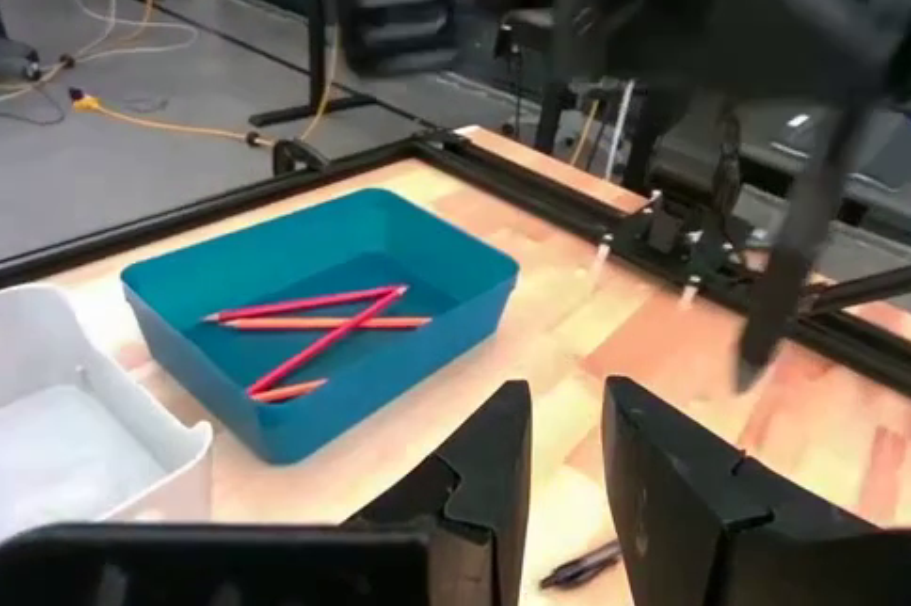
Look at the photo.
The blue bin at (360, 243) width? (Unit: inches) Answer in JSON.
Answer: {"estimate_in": 10.9}
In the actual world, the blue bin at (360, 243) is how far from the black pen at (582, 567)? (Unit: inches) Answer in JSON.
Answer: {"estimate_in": 14.7}
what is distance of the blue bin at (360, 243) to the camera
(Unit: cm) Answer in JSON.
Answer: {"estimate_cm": 60.4}
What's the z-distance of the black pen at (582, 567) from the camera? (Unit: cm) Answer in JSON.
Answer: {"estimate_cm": 37.0}
